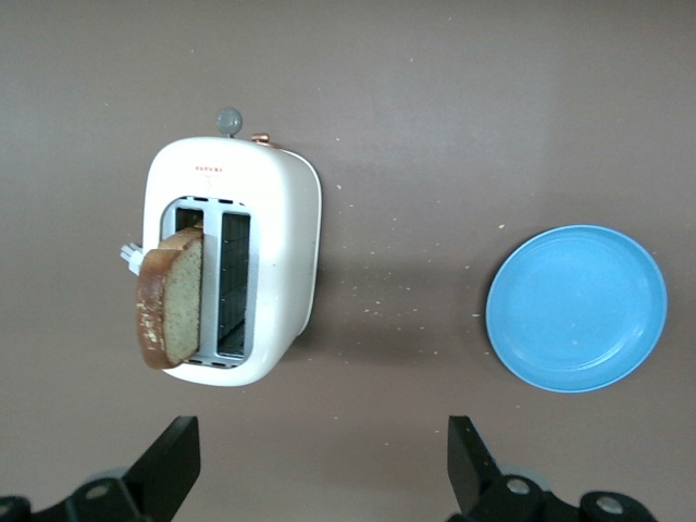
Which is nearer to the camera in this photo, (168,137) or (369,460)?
(168,137)

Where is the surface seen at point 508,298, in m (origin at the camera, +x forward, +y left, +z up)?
(0.496, -0.185, -0.039)

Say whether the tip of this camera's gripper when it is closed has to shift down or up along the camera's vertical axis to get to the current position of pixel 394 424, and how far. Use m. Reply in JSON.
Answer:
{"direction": "down", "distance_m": 0.144}

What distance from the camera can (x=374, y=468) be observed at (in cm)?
55.9

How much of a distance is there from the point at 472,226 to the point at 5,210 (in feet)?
1.938

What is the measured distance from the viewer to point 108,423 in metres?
0.583

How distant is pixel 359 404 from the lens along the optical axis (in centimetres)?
54.5

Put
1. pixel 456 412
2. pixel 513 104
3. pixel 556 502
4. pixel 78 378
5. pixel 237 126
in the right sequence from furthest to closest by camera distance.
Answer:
pixel 78 378
pixel 456 412
pixel 513 104
pixel 237 126
pixel 556 502

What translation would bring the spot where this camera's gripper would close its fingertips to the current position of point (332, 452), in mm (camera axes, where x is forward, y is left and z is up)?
(397, 16, -188)

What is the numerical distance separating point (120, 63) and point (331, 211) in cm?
30.5

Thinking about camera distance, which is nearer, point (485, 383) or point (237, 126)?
point (237, 126)

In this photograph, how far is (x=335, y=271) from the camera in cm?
51.7

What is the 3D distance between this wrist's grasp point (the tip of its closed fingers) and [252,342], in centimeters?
22.0

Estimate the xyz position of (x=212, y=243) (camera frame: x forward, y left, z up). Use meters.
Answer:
(0.360, 0.119, 0.019)

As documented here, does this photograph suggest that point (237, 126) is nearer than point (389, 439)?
Yes

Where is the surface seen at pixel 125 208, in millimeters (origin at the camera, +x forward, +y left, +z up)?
(525, 284, 72)

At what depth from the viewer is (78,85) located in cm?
50.4

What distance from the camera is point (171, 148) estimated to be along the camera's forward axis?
349 millimetres

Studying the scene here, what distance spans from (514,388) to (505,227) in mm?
202

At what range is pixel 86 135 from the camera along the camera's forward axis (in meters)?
0.513

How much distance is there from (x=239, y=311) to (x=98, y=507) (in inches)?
13.21

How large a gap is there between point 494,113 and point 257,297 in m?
0.331

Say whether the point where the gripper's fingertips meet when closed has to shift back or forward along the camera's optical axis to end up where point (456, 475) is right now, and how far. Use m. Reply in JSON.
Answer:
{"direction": "back", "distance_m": 0.027}

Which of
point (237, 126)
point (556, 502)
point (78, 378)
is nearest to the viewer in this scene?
point (556, 502)

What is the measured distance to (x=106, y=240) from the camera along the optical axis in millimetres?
535

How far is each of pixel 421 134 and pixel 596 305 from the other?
286 millimetres

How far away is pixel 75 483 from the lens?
60.4 centimetres
